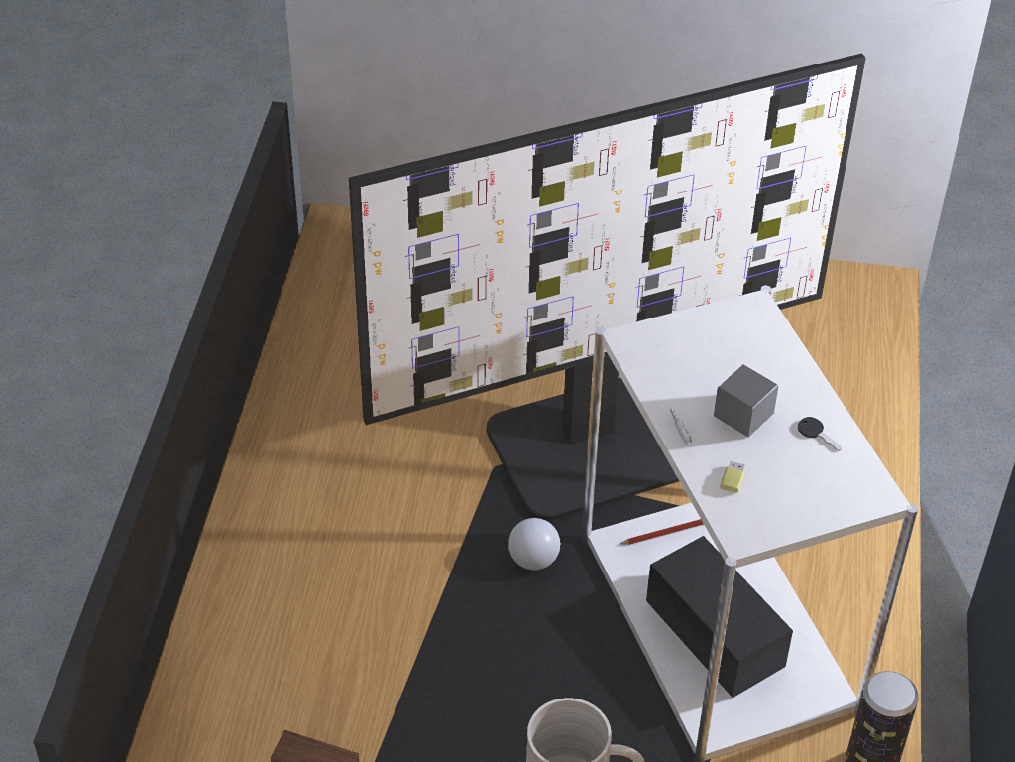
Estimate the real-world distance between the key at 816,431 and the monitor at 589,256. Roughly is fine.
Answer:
0.3 meters
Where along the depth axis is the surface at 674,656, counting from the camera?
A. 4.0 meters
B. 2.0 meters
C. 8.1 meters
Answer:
B
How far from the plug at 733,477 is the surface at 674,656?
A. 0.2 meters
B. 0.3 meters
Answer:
B
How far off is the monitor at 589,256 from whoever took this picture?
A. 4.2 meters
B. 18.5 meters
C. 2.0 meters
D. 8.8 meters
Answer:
C
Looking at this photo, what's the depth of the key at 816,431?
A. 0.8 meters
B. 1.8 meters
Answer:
B
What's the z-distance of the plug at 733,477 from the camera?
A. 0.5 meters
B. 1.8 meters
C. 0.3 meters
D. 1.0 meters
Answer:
B
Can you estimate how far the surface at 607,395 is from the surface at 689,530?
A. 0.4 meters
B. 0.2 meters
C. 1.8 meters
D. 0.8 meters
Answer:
B
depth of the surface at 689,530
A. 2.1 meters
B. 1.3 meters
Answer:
A
